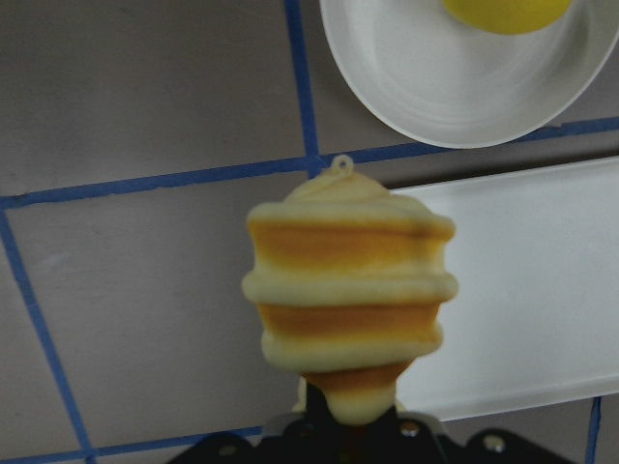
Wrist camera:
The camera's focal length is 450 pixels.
Depth of pixel column 243, row 157 from the viewer in cm? Return JSON. Answer: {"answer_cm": 33}
For this image, determine the depth of pixel column 58, row 69. I need it in cm. Return JSON. Answer: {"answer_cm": 30}
What's the distance between pixel column 85, row 64 and pixel column 604, row 64 in cm? Return JSON. Answer: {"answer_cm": 35}
Find the depth of pixel column 85, row 64. I need it in cm. Return JSON. Answer: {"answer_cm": 30}
What's the 3D distance pixel column 58, row 69 to pixel column 173, row 129 in cm? Return JSON. Answer: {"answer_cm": 8}
How far back from the lens is pixel column 604, row 64 in cm? Return JSON. Answer: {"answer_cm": 30}
Pixel column 2, row 102 and pixel column 324, row 95: distance in cm? Return JSON. Answer: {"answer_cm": 22}
